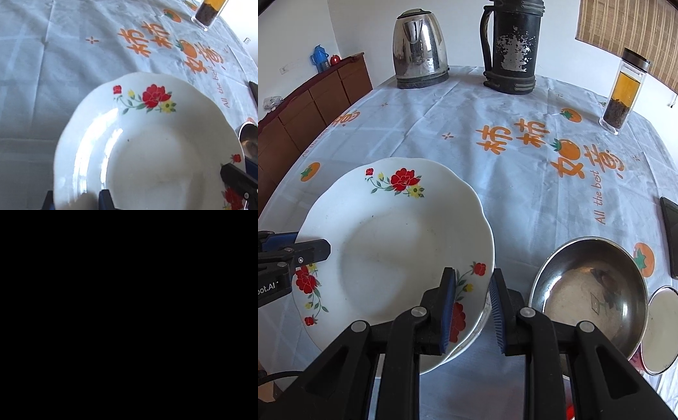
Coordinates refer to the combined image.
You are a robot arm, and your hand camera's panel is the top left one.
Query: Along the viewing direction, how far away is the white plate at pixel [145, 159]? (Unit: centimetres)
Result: 14.8 cm
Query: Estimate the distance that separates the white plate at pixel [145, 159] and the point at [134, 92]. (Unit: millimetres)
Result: 56 mm
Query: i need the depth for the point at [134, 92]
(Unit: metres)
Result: 0.155 m
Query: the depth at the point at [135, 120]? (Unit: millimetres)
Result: 157 mm
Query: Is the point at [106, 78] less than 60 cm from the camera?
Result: Yep
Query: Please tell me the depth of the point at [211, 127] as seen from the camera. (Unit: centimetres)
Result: 17.1 cm
